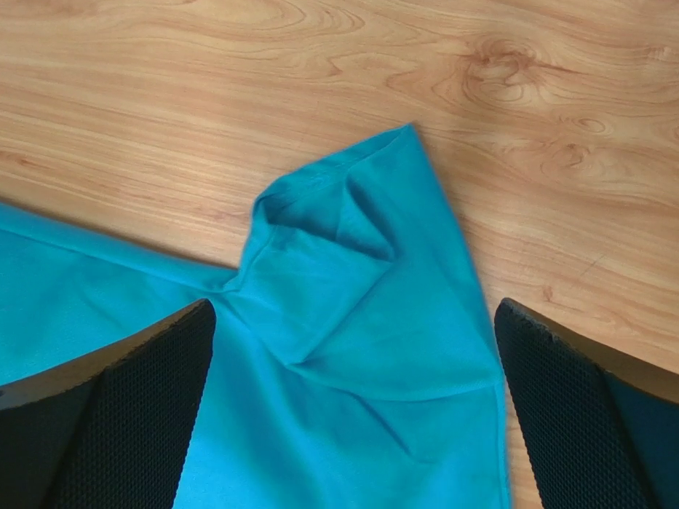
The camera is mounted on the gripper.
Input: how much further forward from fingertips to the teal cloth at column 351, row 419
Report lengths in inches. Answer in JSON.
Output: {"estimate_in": 0.8}
